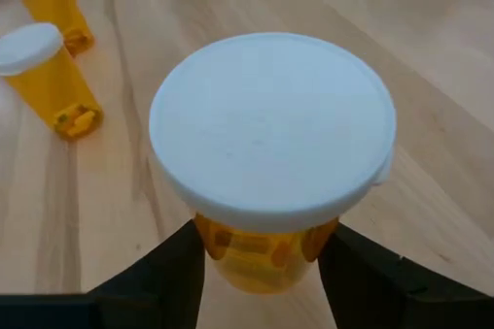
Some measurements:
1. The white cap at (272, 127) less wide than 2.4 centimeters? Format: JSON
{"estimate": false}
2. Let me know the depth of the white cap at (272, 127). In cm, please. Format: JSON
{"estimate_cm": 5.5}
